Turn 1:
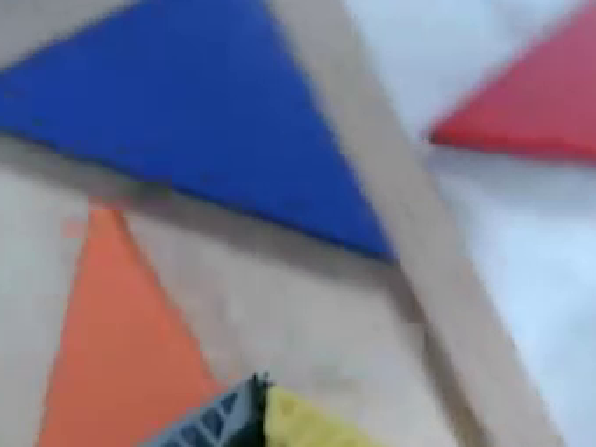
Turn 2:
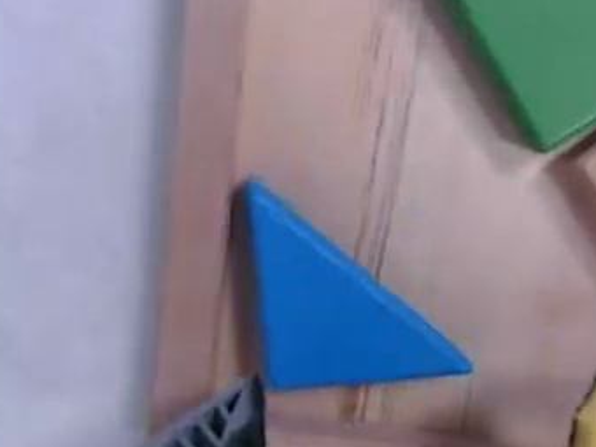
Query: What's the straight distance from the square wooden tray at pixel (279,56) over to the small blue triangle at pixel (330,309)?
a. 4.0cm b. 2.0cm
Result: a
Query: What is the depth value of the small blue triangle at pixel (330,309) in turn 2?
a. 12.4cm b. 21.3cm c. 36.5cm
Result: a
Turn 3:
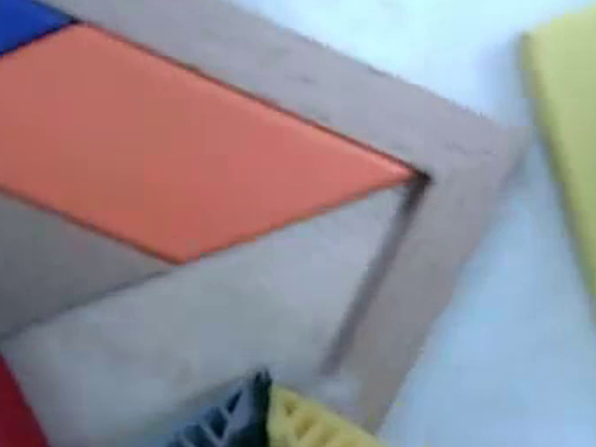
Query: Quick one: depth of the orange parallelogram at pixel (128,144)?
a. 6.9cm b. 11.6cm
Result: b
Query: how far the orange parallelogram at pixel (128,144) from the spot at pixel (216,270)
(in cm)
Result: 2.5cm
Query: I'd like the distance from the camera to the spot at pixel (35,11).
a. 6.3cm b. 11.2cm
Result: b
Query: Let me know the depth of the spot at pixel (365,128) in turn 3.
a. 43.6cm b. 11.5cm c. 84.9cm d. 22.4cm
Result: b
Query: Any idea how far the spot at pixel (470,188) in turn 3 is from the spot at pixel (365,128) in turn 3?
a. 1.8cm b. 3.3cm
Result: a
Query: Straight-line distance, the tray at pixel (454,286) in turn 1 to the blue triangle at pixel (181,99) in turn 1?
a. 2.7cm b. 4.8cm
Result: b
